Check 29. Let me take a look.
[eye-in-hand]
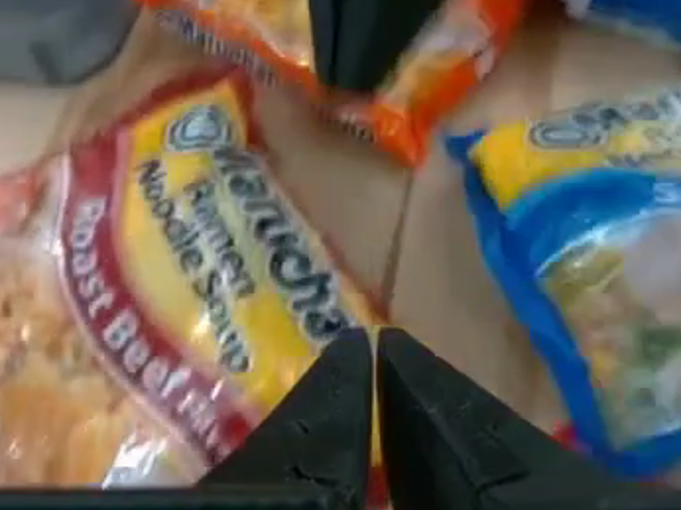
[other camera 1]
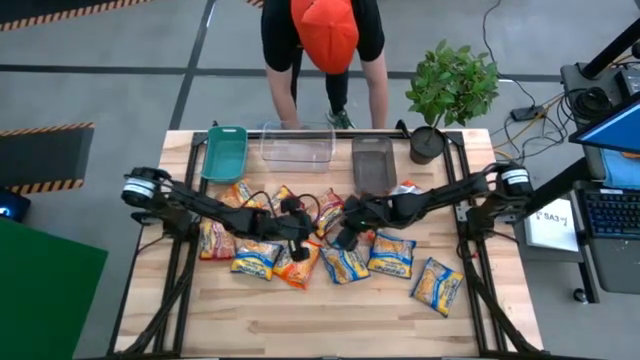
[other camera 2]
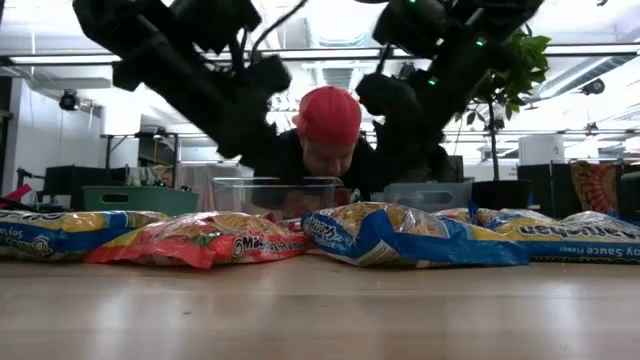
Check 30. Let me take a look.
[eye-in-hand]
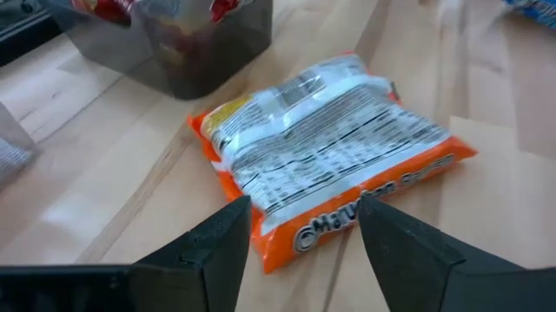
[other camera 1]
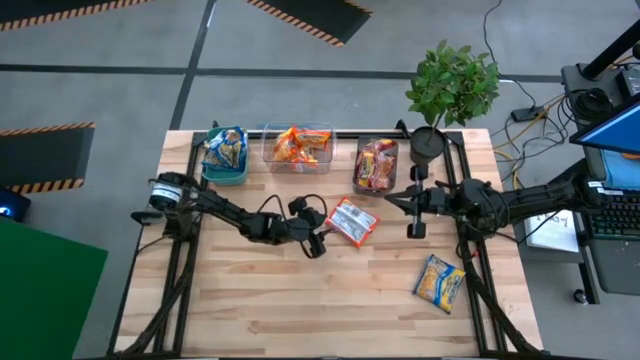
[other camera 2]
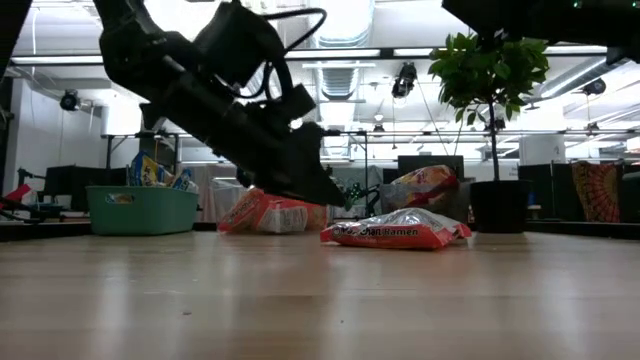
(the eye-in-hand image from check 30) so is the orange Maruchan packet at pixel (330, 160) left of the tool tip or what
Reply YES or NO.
NO.
